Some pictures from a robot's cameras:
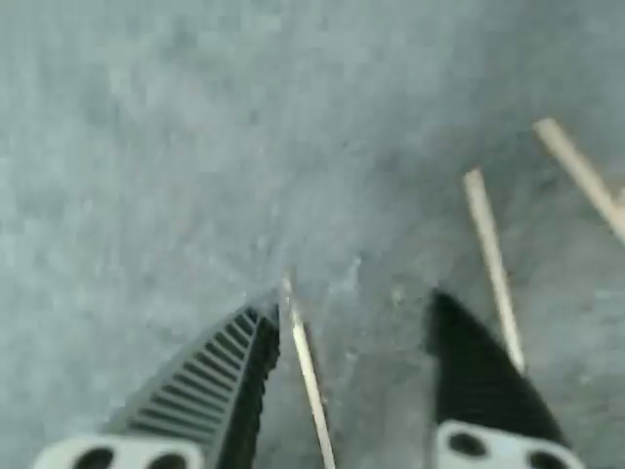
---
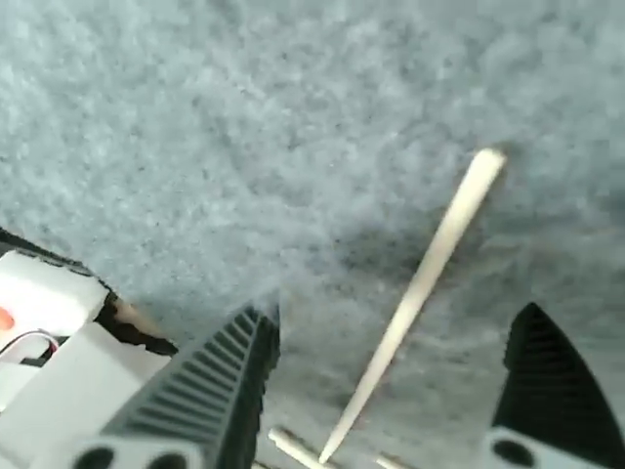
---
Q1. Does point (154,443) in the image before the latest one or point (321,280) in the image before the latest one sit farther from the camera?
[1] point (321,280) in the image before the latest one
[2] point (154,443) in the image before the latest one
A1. 1

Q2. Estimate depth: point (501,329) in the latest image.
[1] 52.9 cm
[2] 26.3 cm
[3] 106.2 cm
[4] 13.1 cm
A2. 4

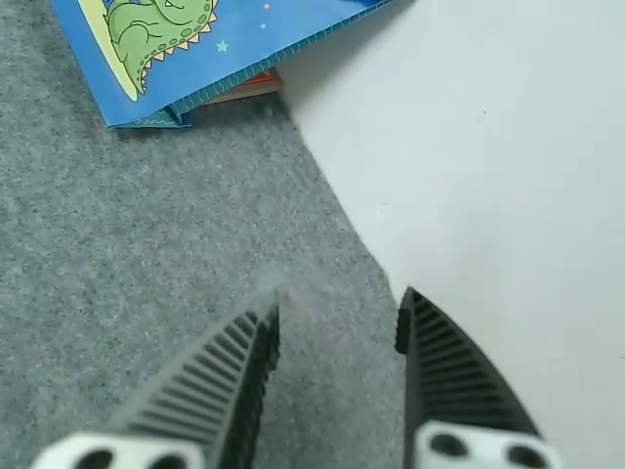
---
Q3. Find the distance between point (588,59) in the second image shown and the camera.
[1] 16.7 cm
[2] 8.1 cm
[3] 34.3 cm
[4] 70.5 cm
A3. 2

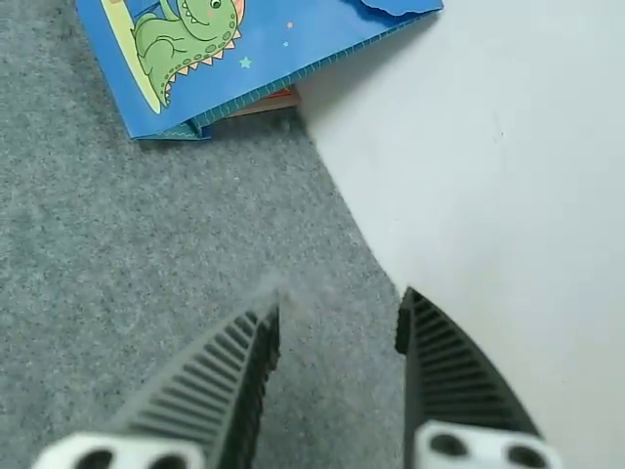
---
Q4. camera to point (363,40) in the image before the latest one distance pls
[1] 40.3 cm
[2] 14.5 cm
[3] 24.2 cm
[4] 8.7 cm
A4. 1

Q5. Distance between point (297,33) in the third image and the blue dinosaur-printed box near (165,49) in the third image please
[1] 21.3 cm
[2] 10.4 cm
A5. 2

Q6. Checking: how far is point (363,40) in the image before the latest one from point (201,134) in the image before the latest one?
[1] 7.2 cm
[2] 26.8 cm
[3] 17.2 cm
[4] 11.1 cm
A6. 3

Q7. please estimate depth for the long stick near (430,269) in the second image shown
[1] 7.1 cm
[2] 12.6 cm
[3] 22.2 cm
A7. 2

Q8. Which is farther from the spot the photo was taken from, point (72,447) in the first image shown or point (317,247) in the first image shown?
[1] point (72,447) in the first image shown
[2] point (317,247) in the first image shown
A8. 2

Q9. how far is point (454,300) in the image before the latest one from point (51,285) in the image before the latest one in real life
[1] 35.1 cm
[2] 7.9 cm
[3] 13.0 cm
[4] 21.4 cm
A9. 1

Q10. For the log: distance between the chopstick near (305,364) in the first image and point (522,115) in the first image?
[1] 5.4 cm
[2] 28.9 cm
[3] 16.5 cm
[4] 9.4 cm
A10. 3

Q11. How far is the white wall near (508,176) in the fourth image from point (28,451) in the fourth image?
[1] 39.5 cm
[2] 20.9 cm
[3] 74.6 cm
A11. 1

